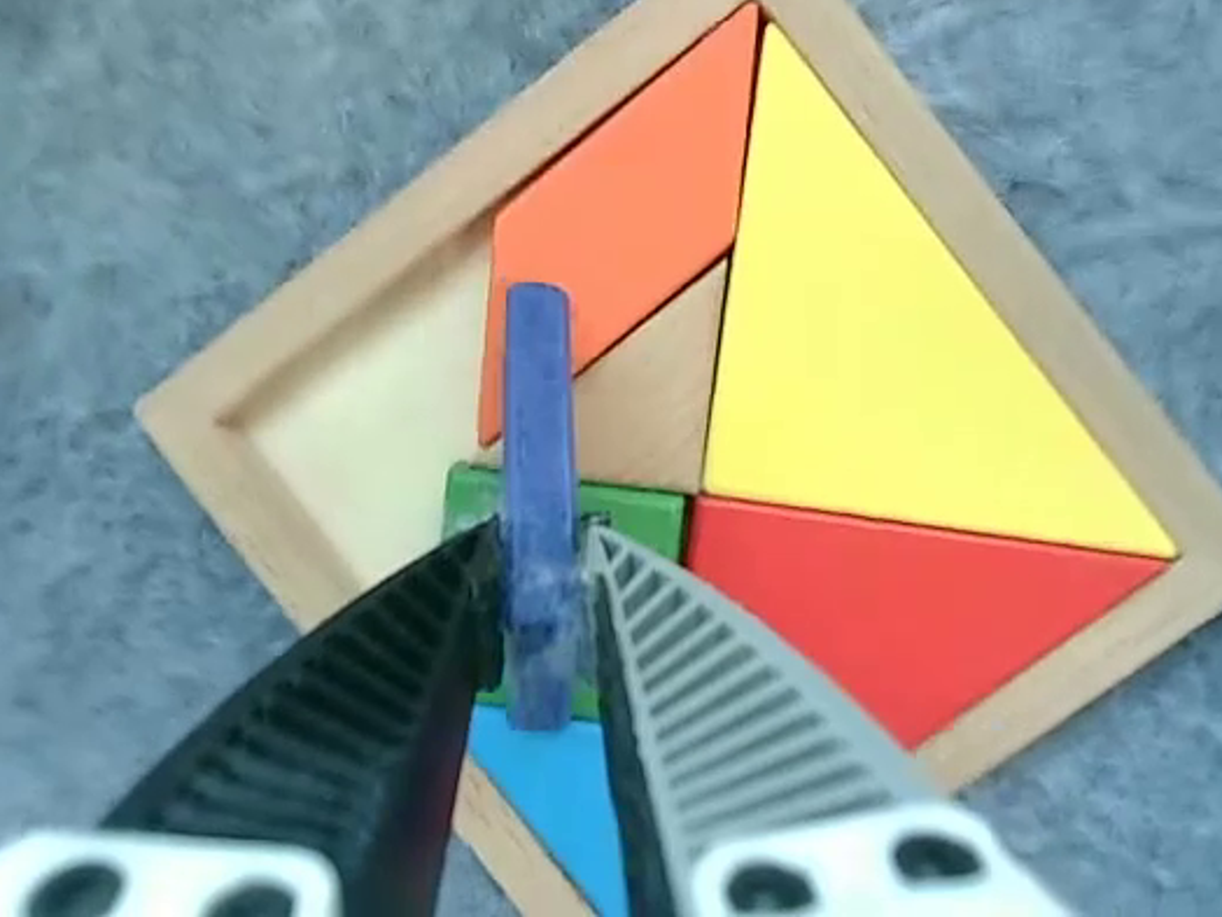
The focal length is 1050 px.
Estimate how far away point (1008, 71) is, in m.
0.157
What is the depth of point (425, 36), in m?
0.163
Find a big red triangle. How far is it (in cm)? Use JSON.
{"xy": [908, 593], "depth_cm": 15.5}
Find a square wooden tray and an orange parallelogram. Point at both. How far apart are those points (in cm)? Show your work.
Square wooden tray: at (313, 323), depth ≈ 16.0 cm
Orange parallelogram: at (628, 194), depth ≈ 15.4 cm
Offset in the image plane ≈ 5.1 cm
Depth offset = 16.0 − 15.4 = 0.6 cm
Total distance = √(offset in the image plane² + depth offset²) = √(5.1² + 0.6²) = 5.1 cm
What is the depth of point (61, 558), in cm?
17.4
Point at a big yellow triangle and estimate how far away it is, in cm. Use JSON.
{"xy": [861, 360], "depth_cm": 15.2}
